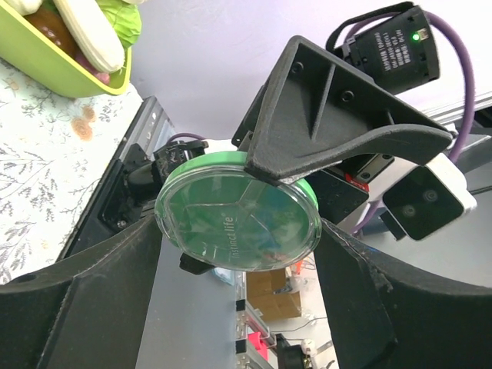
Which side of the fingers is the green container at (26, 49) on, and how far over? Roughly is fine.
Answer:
Left 24 centimeters
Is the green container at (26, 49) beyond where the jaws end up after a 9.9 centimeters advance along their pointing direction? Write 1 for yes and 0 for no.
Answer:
1
